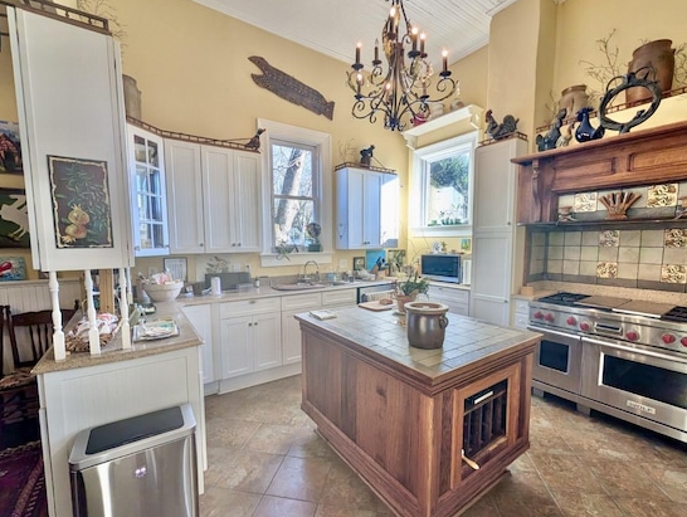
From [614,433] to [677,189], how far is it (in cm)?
191

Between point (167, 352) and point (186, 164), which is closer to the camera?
point (167, 352)

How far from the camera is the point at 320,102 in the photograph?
4194 mm

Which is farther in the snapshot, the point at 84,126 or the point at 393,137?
the point at 393,137

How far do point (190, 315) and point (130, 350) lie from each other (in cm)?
130

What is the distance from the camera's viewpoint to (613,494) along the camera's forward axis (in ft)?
5.89

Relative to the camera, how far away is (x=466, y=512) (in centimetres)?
171

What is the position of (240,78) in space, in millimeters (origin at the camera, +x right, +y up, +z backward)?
(-1106, 1942, -3660)

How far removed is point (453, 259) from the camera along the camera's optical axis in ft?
13.3

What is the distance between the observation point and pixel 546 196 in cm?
303

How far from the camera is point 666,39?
8.55 ft

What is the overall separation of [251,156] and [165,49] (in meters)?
1.20

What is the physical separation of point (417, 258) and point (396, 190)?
105 centimetres

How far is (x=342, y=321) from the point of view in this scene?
2.19 metres

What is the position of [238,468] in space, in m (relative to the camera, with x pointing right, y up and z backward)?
(-0.67, -1.36, -2.08)

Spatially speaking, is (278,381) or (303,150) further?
(303,150)

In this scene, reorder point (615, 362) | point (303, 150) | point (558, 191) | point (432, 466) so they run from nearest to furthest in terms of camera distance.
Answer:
point (432, 466) < point (615, 362) < point (558, 191) < point (303, 150)

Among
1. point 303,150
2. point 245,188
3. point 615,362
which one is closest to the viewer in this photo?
point 615,362

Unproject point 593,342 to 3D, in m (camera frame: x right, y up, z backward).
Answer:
(1.98, -0.67, -2.53)

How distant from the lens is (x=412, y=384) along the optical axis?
4.86 feet

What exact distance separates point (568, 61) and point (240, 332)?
4128mm

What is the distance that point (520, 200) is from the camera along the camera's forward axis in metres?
3.14

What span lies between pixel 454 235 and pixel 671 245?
211 cm
